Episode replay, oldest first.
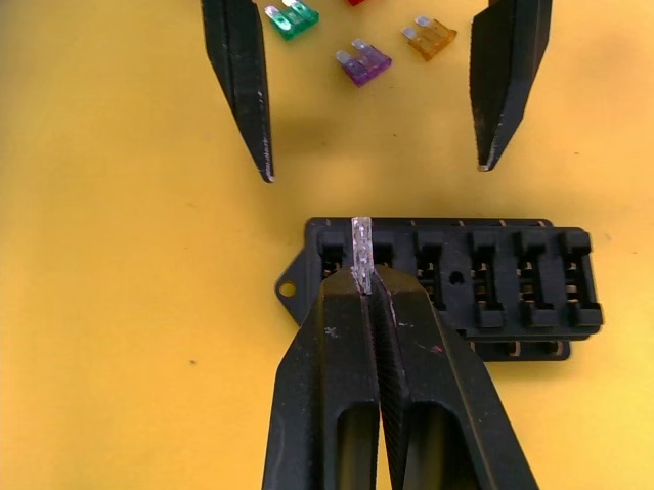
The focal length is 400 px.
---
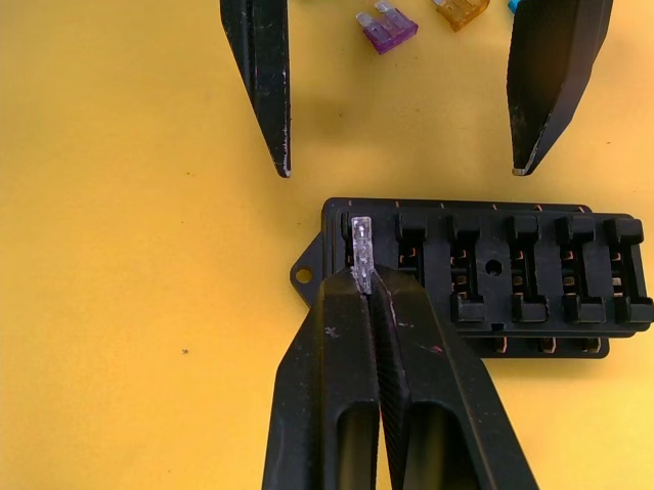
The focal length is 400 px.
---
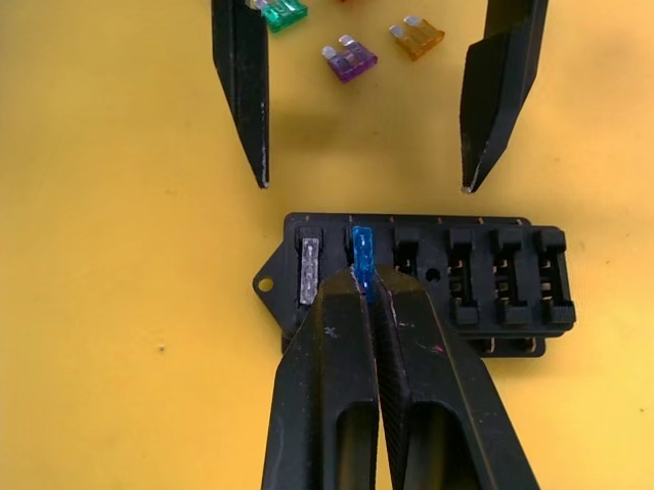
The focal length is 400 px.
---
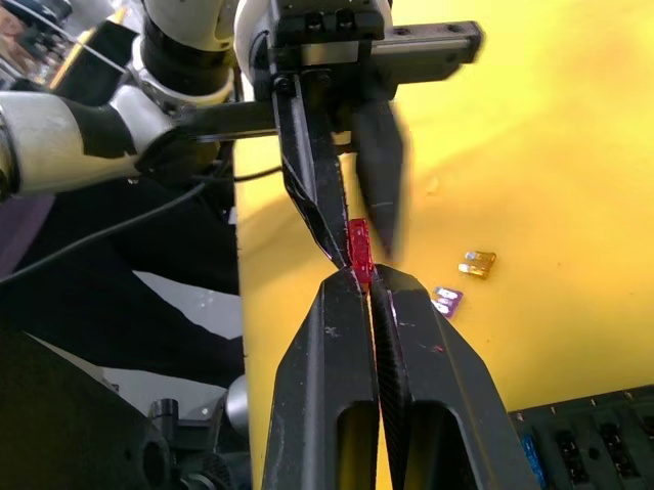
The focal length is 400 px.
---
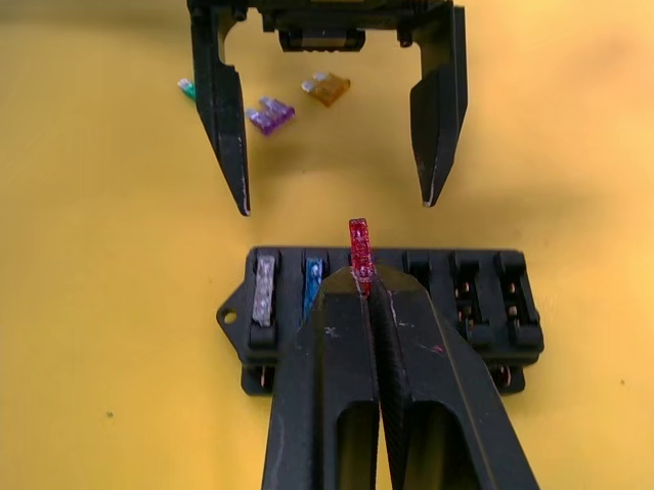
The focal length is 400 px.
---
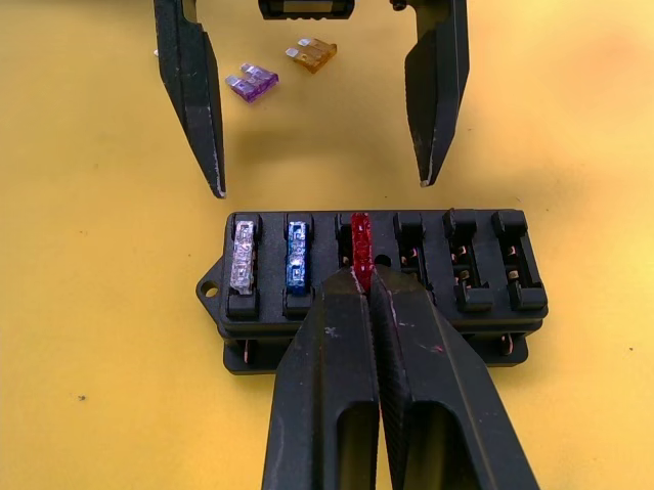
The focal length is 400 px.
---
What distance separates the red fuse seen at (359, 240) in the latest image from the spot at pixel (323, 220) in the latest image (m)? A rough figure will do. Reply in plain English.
Looks like 0.02 metres.
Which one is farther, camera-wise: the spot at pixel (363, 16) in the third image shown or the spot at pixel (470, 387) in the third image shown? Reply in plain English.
The more distant is the spot at pixel (363, 16) in the third image shown.
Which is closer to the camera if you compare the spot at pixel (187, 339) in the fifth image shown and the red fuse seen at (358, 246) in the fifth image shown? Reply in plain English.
Should be the red fuse seen at (358, 246) in the fifth image shown.
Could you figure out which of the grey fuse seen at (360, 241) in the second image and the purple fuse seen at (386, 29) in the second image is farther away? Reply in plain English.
My answer is the purple fuse.
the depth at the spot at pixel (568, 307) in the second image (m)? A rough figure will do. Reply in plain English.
Roughly 0.11 metres from the viewpoint.
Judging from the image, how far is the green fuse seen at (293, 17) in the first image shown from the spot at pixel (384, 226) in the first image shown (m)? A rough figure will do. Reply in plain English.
Roughly 0.11 metres in a straight line.
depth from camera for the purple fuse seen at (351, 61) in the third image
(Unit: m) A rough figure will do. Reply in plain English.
It's about 0.17 metres away.
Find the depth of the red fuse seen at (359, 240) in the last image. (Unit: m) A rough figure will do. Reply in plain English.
0.11 metres from the camera.
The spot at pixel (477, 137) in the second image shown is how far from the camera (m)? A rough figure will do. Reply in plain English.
Looks like 0.15 metres.
